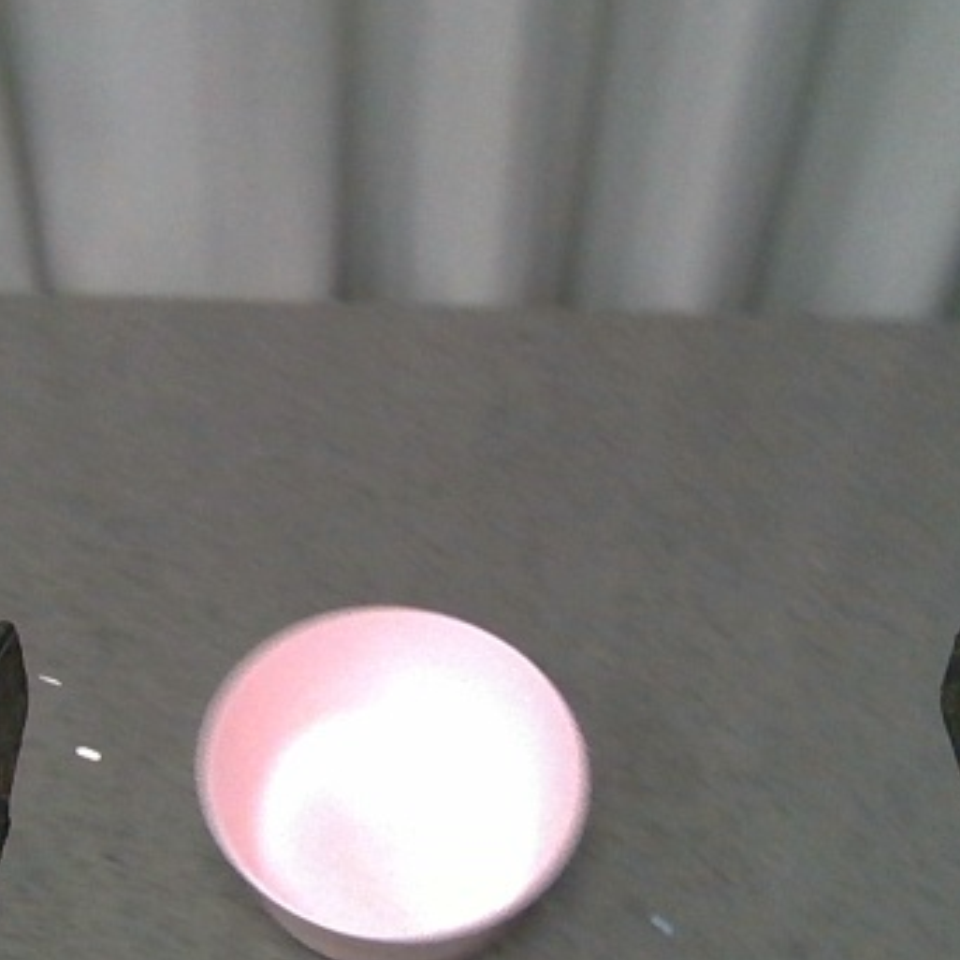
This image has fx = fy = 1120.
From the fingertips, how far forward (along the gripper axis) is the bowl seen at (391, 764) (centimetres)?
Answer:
Around 21.2 centimetres to go.
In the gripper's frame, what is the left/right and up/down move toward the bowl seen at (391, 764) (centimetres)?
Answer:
The gripper should go 0.1 centimetres left and 25.1 centimetres down.
